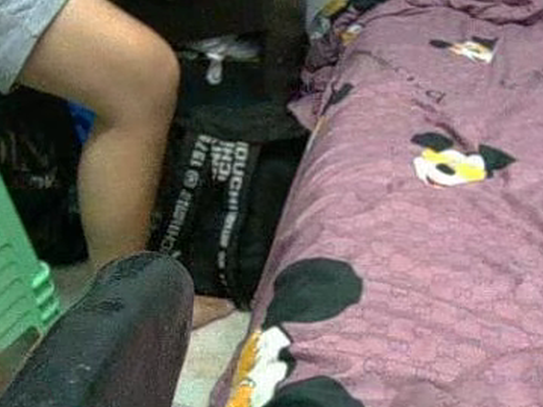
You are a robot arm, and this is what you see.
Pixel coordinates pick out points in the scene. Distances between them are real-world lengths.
Between the spot at column 247, row 77 and the spot at column 519, row 374, the distance is 913 mm.
The depth of the spot at column 247, row 53 is 1141 mm.
A string stretched from the spot at column 350, row 153 to the spot at column 236, row 244 would measure 426 mm.
Relative to the camera, the spot at column 247, row 77 sits at a depth of 1160 mm.
Between the spot at column 350, row 153 and the spot at column 236, row 244, the one lying at greater depth is the spot at column 236, row 244.
Between the spot at column 519, row 374 and the spot at column 239, row 67, the one that comes first in depth is the spot at column 519, row 374.
The z-distance from the camera to the spot at column 94, row 41 is 822 mm.
